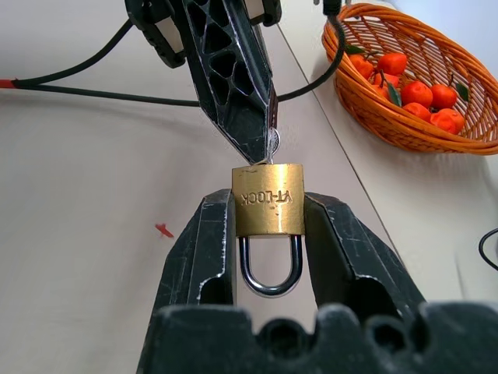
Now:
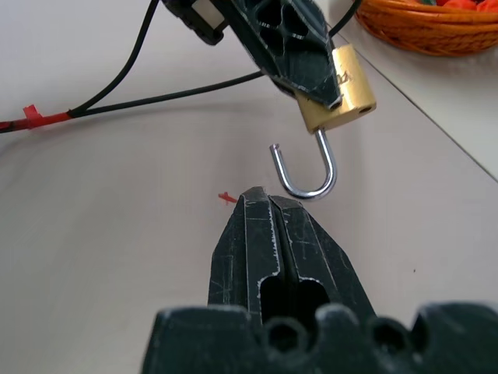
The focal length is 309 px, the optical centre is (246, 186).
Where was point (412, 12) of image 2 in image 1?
[380, 104]
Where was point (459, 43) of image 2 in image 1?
[411, 141]
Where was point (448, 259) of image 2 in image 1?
hidden
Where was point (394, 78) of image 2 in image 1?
[351, 154]
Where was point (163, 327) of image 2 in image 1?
on the gripper
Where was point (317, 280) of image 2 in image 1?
on the gripper
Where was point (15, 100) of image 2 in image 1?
out of view
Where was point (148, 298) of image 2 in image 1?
[46, 322]
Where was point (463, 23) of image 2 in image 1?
[416, 129]
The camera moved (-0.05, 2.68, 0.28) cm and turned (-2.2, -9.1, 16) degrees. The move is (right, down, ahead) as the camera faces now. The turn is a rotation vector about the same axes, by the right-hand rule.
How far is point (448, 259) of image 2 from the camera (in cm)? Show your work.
Match in image 1: hidden, so can't triangulate
Estimated depth ≈ 21.6 cm
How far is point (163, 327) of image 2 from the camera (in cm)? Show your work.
Match in image 1: it moves with the camera, so can't triangulate
Estimated depth ≈ 4.9 cm
